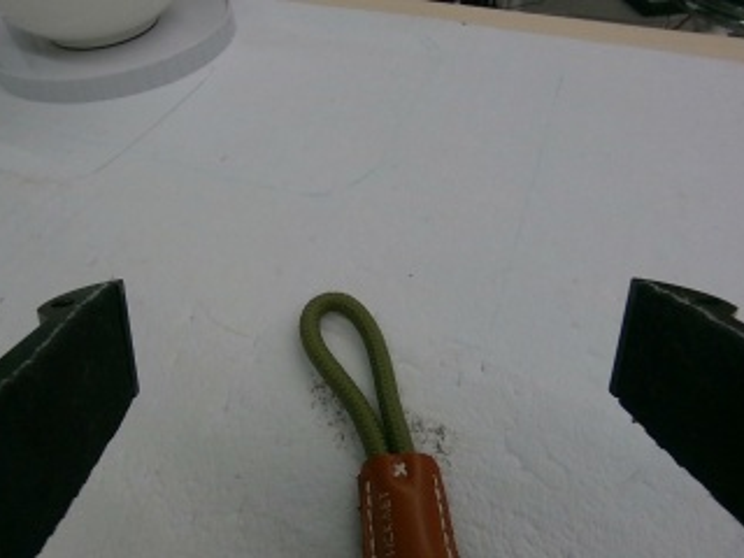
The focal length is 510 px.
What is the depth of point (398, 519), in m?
0.133
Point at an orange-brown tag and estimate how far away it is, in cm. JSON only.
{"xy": [403, 491], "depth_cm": 13.8}
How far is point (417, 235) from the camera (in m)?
0.217
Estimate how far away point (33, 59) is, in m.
0.319
